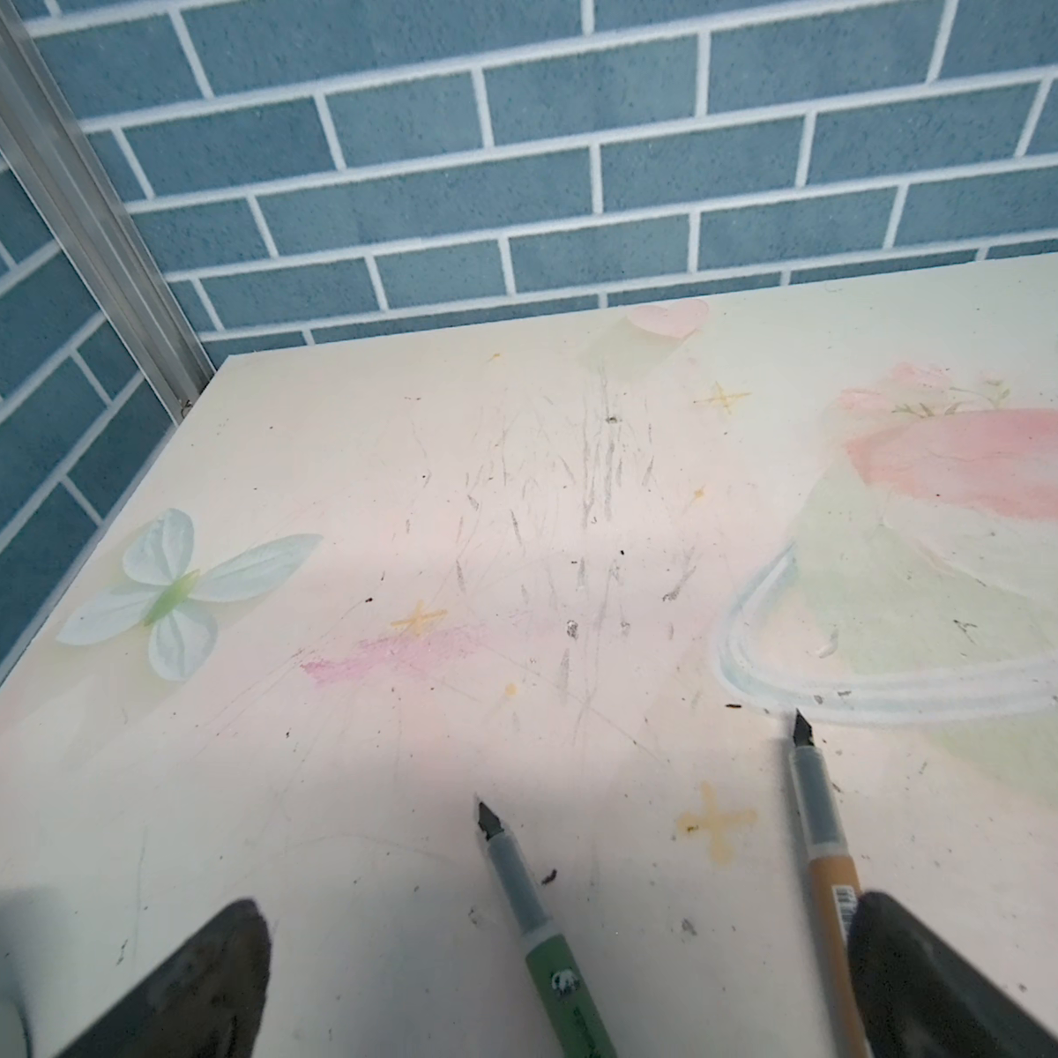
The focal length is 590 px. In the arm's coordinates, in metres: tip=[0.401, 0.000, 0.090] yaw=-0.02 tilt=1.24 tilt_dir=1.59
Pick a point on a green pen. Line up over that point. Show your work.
Green pen: pixel (555, 975)
Where the gripper would land: (579, 1020)
Gap right in the picture ~ -0.006 m
Gap up in the picture ~ 0.009 m
Picture right, in the arm's axes = (cos(yaw), sin(yaw)) = (cos(-0.02), sin(-0.02)) = (1.000, -0.020)
Picture up, in the arm's axes = (-sin(yaw), cos(yaw)) = (0.020, 1.000)
Move = gap right * picture right + gap up * picture up = -0.006 * (1.000, -0.020) + 0.009 * (0.020, 1.000) = (-0.006, 0.009) m
Goal = tip + move = (0.401, 0.000) + (-0.006, 0.009) = (0.395, 0.009) m
Length of the move = sqrt((-0.006)**2 + 0.009**2) = 0.011 m
Lined up before moving (within 0.02 m)? 0.011 < 0.02, so yes
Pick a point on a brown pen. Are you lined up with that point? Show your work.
Brown pen: pixel (831, 865)
Where the gripper would land: (579, 1020)
Gap right in the picture ~ 0.070 m
Gap up in the picture ~ 0.030 m
Picture right, in the arm's axes = (cos(yaw), sin(yaw)) = (cos(-0.02), sin(-0.02)) = (1.000, -0.020)
Picture up, in the arm's axes = (-sin(yaw), cos(yaw)) = (0.020, 1.000)
Move = gap right * picture right + gap up * picture up = 0.070 * (1.000, -0.020) + 0.030 * (0.020, 1.000) = (0.071, 0.029) m
Goal = tip + move = (0.401, 0.000) + (0.071, 0.029) = (0.472, 0.029) m
Length of the move = sqrt(0.071**2 + 0.029**2) = 0.077 m
Lined up (within 0.02 m)? 0.077 >= 0.02, so no
